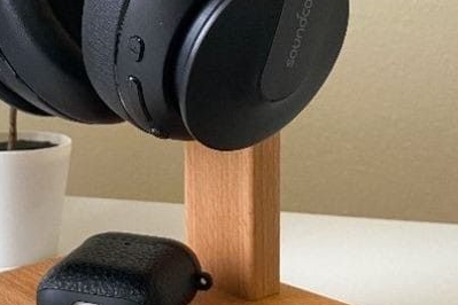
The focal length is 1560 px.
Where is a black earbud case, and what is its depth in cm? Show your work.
Pixel: (121, 287)
Opposite edges: (38, 303), (206, 273)
Size in the image = √((206 − 38)² + (303 − 273)²) = 171 px
Real size ≈ 5.9 cm
Depth = focal length × real size / size in the image = 1560 × 5.9 / 171 = 53.8 cm
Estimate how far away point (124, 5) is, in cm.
48.3
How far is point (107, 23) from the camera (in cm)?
48.7
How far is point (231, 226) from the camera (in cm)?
59.0
